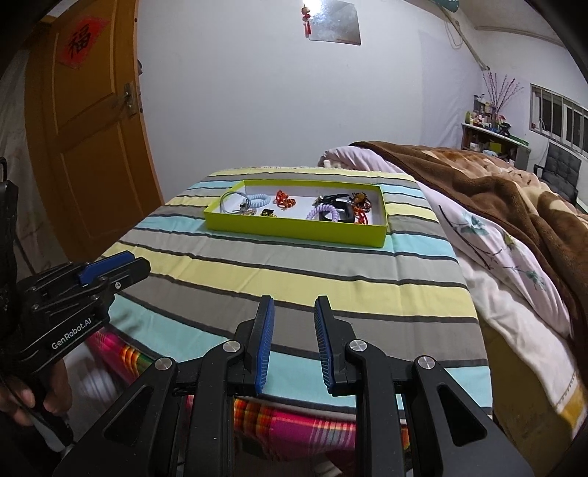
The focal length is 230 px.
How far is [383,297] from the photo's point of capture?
22.2cm

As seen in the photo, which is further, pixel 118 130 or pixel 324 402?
pixel 118 130

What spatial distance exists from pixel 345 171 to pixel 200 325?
508 mm

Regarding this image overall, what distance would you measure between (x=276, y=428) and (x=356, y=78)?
177.8cm

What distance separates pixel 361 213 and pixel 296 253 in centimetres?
13.7

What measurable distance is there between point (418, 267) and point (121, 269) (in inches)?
12.22

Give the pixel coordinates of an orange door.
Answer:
[92, 146]

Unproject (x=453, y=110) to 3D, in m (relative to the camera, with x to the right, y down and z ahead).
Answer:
(1.597, -1.347, 1.509)

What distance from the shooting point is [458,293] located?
207 millimetres

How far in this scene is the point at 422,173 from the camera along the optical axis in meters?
0.642

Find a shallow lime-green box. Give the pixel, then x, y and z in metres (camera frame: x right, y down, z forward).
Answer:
(294, 228), at (0.002, -0.025, 0.310)

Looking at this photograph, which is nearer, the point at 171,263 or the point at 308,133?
the point at 171,263

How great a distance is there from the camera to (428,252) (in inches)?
10.67

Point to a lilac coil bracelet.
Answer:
(325, 212)

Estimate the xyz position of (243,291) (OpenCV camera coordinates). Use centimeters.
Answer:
(-5.4, 5.0, 24.5)

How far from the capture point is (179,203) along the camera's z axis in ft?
1.557

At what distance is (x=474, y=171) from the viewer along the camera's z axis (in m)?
0.698

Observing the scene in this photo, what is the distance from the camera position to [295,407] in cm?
13.6

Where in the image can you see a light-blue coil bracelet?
(257, 201)

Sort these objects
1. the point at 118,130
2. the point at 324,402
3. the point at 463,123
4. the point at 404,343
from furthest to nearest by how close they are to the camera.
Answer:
the point at 463,123
the point at 118,130
the point at 404,343
the point at 324,402

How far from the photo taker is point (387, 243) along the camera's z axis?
0.975 ft

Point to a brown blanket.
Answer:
[495, 191]
